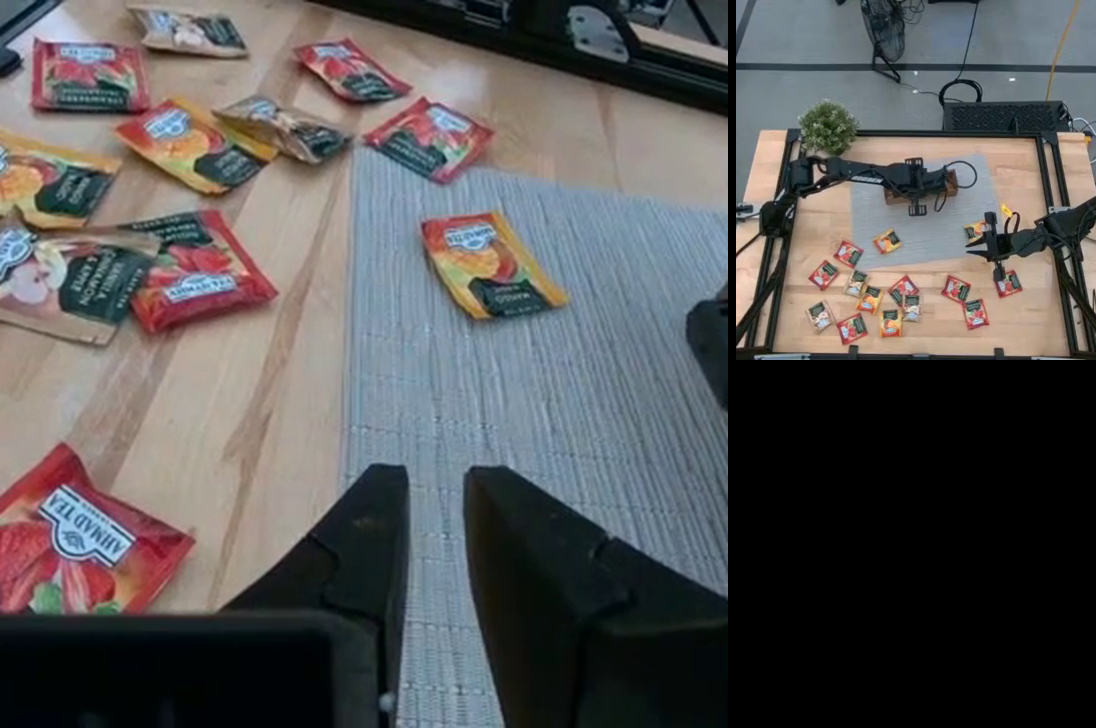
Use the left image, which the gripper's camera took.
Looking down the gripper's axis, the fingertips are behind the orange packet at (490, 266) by 258 mm.
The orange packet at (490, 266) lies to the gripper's right.
